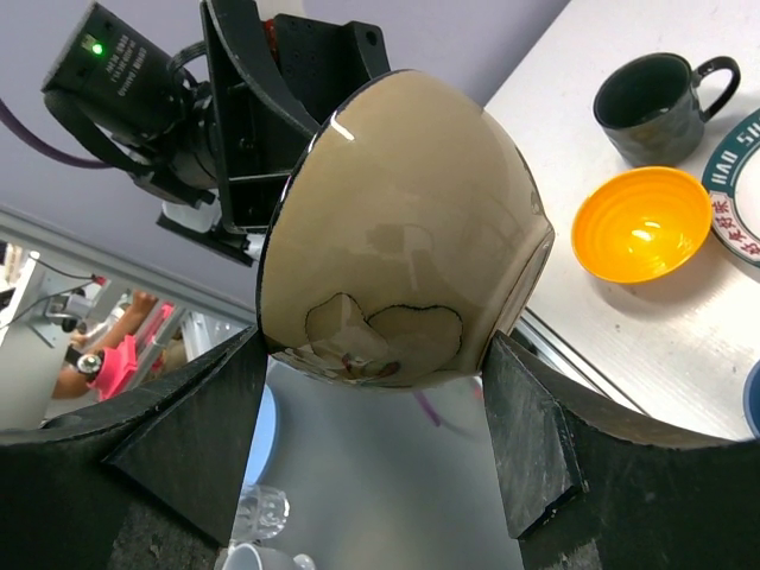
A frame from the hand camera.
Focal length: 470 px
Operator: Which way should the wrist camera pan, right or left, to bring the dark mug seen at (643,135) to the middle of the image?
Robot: right
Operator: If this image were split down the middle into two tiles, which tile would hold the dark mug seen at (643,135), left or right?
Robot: right
